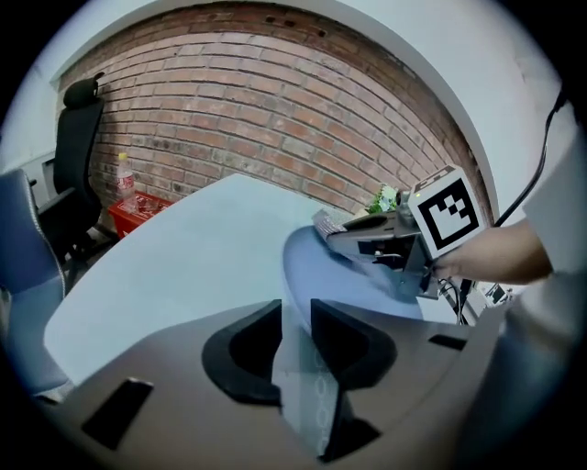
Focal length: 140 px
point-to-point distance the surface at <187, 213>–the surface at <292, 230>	0.194 m.
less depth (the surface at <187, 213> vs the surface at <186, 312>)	The surface at <186, 312>.
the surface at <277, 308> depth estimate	0.091 m.
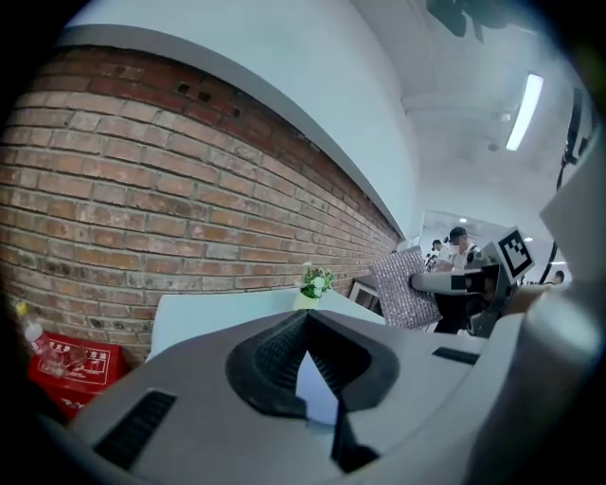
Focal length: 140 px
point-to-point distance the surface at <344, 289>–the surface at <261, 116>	1.258 m.
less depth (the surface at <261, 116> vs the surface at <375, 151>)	The surface at <261, 116>.
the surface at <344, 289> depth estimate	1.172 m.
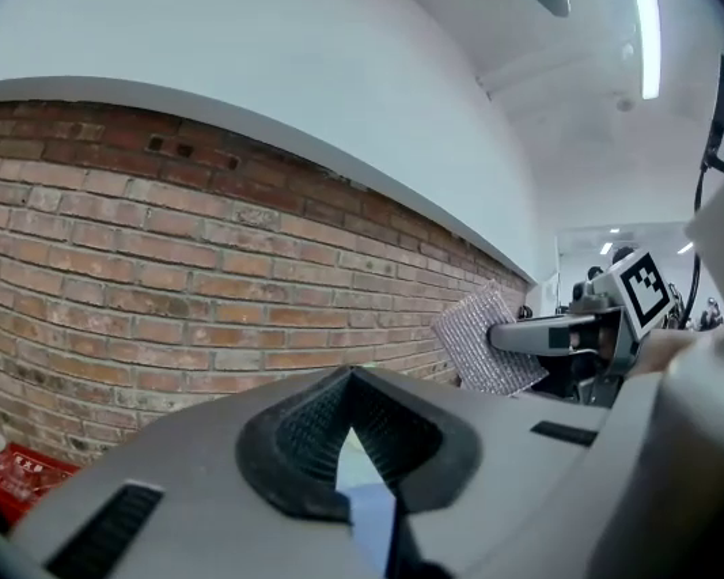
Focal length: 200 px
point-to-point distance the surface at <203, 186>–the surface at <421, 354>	0.942 m.
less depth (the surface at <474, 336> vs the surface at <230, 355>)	The surface at <474, 336>.
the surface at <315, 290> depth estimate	0.538 m.
